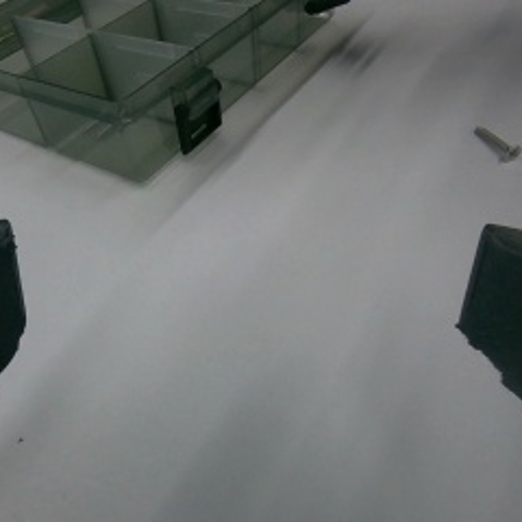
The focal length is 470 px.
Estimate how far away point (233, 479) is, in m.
0.125
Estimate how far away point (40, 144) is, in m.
0.246
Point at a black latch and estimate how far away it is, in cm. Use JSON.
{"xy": [196, 105], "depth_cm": 20.4}
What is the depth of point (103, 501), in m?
0.125
